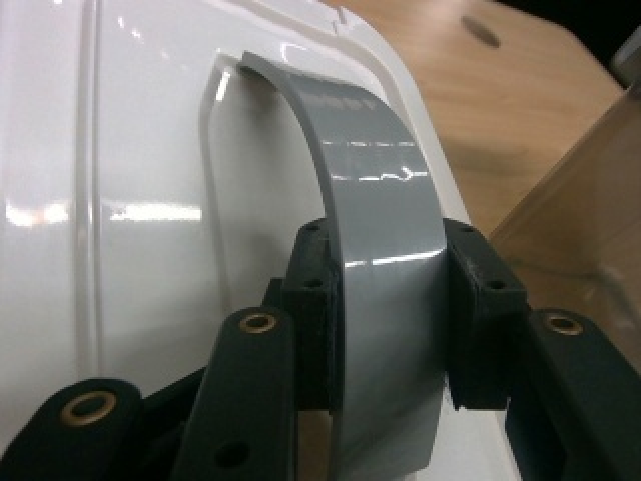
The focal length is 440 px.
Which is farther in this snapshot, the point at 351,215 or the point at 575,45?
the point at 575,45

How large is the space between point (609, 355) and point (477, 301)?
0.02 metres

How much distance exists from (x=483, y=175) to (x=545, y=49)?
0.32 metres

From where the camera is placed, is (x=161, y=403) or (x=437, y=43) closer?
(x=161, y=403)

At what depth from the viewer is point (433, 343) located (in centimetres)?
8.7

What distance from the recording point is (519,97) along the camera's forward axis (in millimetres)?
385

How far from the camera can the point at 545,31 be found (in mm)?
542

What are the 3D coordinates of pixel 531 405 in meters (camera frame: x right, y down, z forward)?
(0.033, 0.026, 0.065)

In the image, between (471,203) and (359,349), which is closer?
(359,349)

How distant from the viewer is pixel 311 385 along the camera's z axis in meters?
0.08

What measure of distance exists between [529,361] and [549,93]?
0.44 metres

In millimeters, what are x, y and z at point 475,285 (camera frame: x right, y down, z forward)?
(28, 8, 77)

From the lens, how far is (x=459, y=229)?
0.340 ft

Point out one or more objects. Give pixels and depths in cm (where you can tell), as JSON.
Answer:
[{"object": "lid", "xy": [71, 201]}, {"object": "handle", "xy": [375, 219], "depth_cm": 8.7}]

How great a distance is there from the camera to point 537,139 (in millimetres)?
353

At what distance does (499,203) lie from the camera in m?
0.27

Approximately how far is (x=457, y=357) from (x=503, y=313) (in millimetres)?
13

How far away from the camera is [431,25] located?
39.7cm
